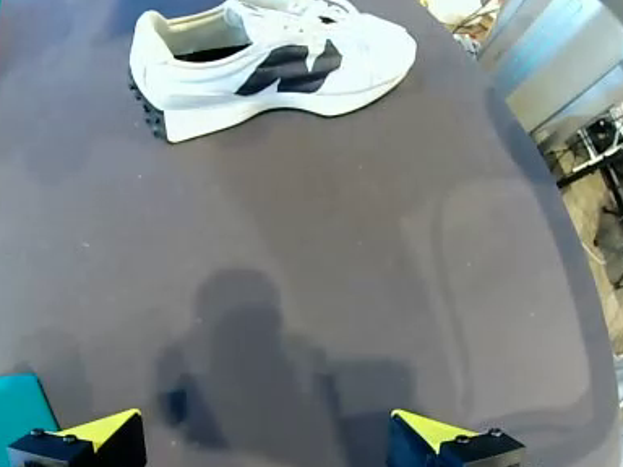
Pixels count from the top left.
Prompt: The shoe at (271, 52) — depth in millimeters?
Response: 251 millimetres.

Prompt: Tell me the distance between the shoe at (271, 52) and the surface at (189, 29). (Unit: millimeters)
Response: 79 millimetres.

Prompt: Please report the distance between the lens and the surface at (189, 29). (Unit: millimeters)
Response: 249 millimetres.

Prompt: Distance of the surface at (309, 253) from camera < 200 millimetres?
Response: No.

